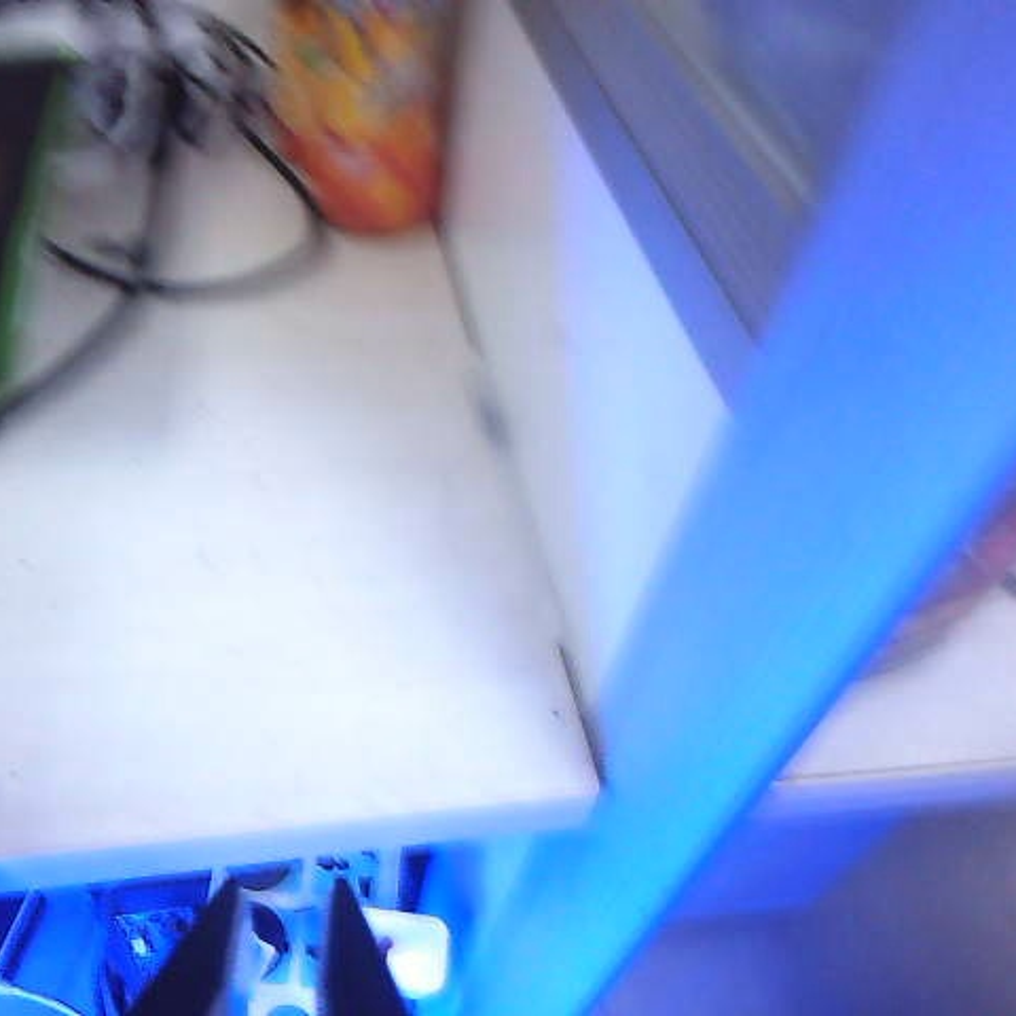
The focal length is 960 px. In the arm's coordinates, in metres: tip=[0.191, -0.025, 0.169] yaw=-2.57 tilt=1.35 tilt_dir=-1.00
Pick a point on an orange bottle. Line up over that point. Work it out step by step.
Orange bottle: pixel (363, 117)
Going straight down, the gripper lands: below the image
Gap right in the image ≈ -0.005 m
Gap up in the image ≈ 0.399 m
Image right, in the arm's axes = (cos(yaw), sin(yaw)) = (cos(-2.57), sin(-2.57)) = (-0.841, -0.541)
Image up, in the arm's axes = (-sin(yaw), cos(yaw)) = (0.541, -0.841)
Move = gap right * image right + gap up * image up = -0.005 * (-0.841, -0.541) + 0.399 * (0.541, -0.841) = (0.220, -0.333) m
New position = tip + move = (0.191, -0.025) + (0.220, -0.333) = (0.411, -0.358) m
Length of the move = sqrt(0.220^2 + (-0.333)^2) = 0.399 m
Lined up before the move (within 0.02 m)? 0.399 >= 0.02, so no
